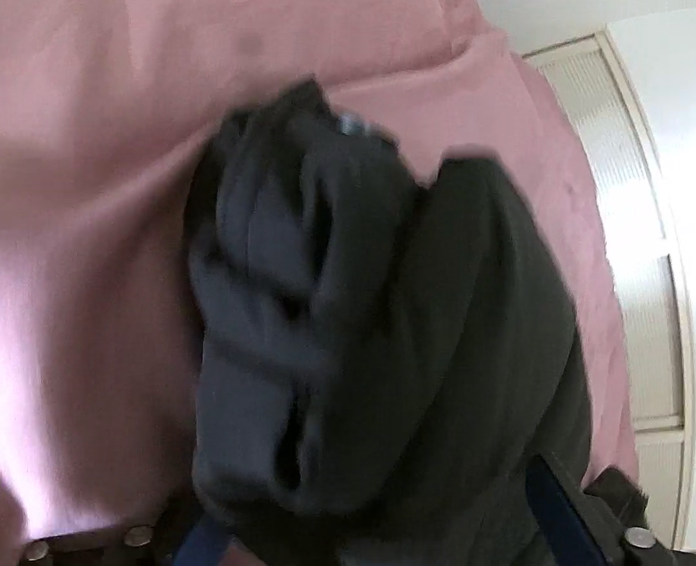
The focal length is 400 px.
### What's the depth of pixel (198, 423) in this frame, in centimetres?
It's about 8.1 cm away.

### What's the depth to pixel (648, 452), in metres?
Roughly 1.115 m.

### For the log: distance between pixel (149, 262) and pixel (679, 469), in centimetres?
Estimated: 177.7 cm.

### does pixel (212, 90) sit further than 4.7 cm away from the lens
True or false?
true

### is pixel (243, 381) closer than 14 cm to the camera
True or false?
true

